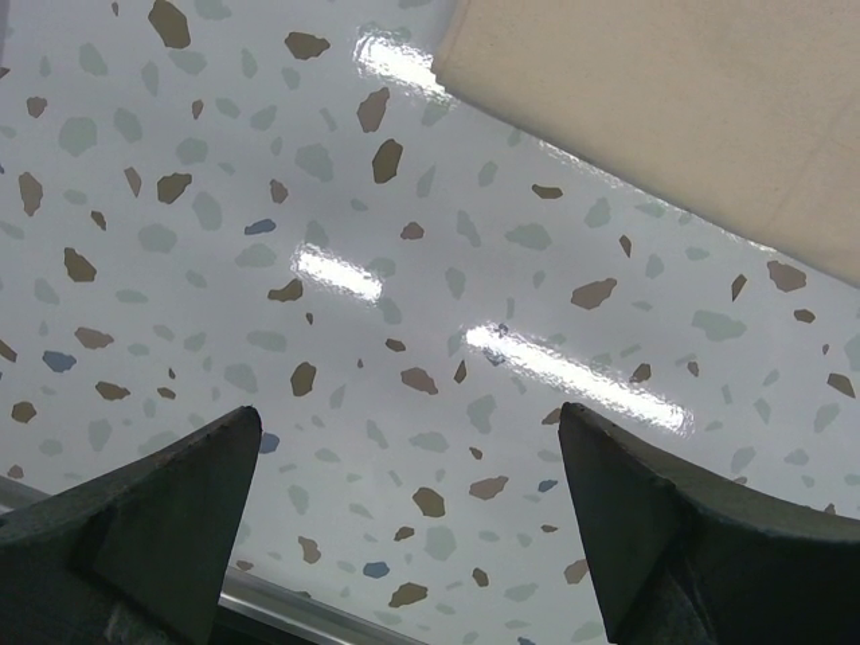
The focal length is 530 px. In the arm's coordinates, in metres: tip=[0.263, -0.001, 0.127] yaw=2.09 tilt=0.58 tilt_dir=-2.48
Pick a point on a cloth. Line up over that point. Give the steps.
Cloth: at (720, 106)
Where the gripper would land: (440, 313)
Error right in the picture ≈ 0.120 m
Error up in the picture ≈ 0.096 m
Picture right, in the arm's axes = (cos(yaw), sin(yaw)) = (cos(2.09), sin(2.09)) = (-0.496, 0.868)
Picture up, in the arm's axes = (-sin(yaw), cos(yaw)) = (-0.868, -0.496)
Move = error right × picture right + error up × picture up = 0.120 × (-0.496, 0.868) + 0.096 × (-0.868, -0.496) = (-0.143, 0.057) m
Goal = tip + move = (0.263, -0.001) + (-0.143, 0.057) = (0.120, 0.056) m
Length of the move = √((-0.143)² + 0.057²) = 0.154 m
Lined up before the move (within 0.02 m)? 0.154 ≥ 0.02, so no
